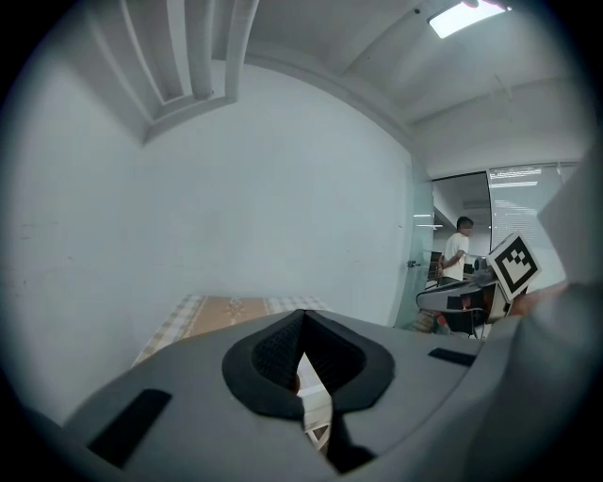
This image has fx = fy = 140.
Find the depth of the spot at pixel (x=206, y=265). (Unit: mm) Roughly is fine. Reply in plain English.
Approximately 704 mm.
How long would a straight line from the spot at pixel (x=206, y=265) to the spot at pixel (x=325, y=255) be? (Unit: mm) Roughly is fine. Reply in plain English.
775 mm
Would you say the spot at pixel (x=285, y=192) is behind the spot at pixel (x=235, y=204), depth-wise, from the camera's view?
Yep.
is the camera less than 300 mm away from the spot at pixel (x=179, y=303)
Nope.
